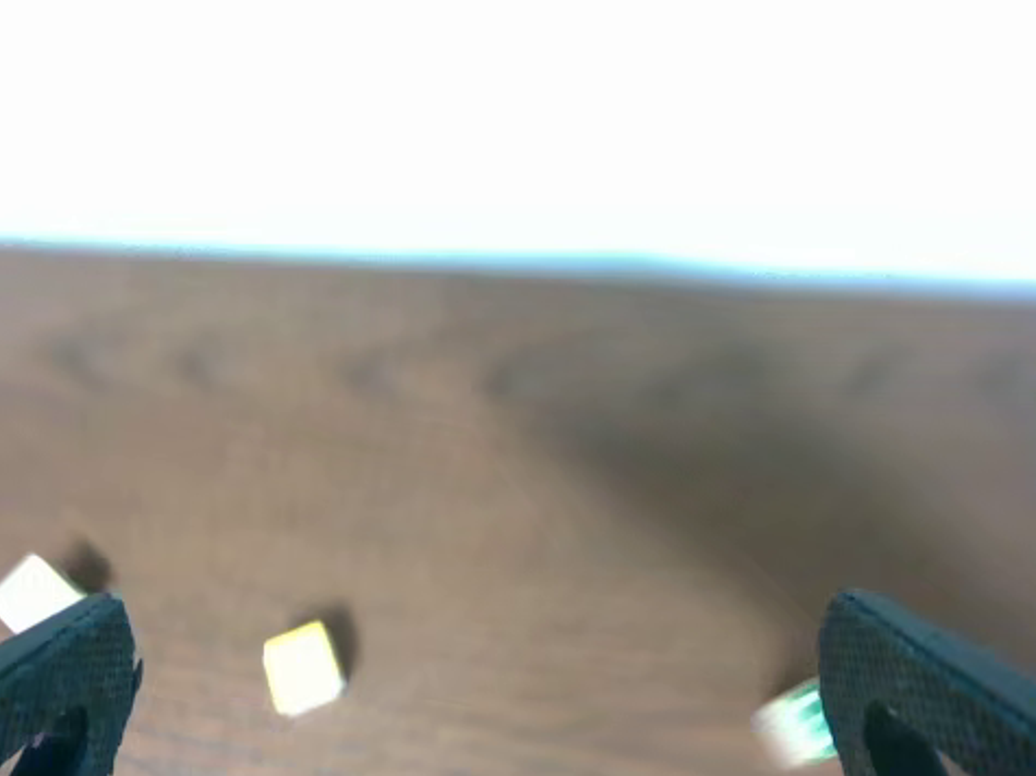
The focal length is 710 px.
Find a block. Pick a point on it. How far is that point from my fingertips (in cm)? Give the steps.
Where the fingertips would meet: at (462, 648), depth ≈ 9.5 cm
Block: at (304, 674), depth ≈ 35.6 cm
Ahead = object depth − fingertip depth = 35.6 − 9.5 = 26.1 cm
Right of the fingertips ≈ -8.1 cm
Down from the fingertips ≈ 11.0 cm
Straight-line distance = √(ahead² + right² + down²) = √(26.1² + (-8.1)² + 11.0²) = 29.5 cm
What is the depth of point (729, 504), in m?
0.44
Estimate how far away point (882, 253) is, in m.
0.51
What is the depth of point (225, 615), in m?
0.40
